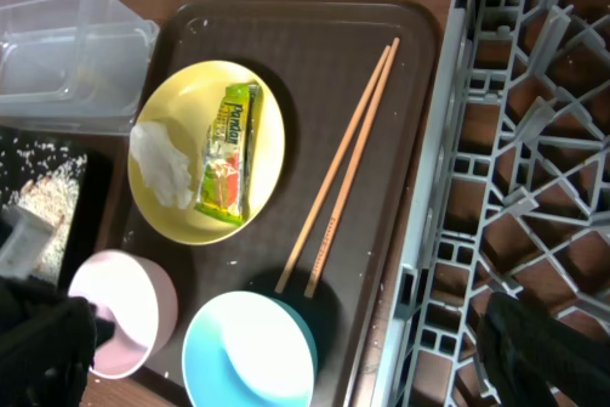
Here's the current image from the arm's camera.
When laying out callouts, which side of the white tissue, left or right, is nearer the gripper?
1) right 2) left
1)
Compared with panning left, does panning the camera right carry more or less chance of the white tissue blocking the middle of the view?
1) more 2) less
2)
Does the yellow plate at x=182, y=105 appear somewhere other than right of the photo's centre?
1) yes 2) no
1)
